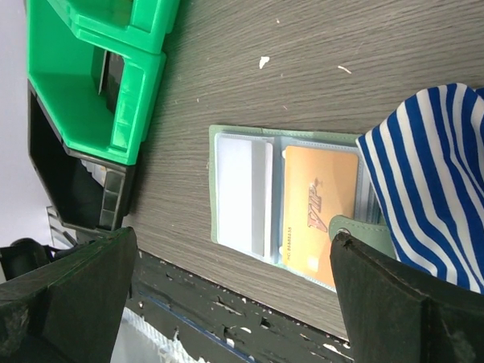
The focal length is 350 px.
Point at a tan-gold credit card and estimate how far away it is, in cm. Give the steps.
Pixel: (319, 185)
Edge pixels: (311, 276), (322, 149)
Span in pixels = sqrt((322 - 311)^2 + (276 - 149)^2) = 127 px
True span ≈ 8.5 cm
Depth = focal length * true span / span in pixels = 350 * 8.5 / 127 = 23.4 cm
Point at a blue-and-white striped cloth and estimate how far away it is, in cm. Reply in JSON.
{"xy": [473, 154], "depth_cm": 15.0}
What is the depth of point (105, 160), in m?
0.360
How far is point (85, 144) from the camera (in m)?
0.345
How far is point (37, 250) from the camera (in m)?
0.472
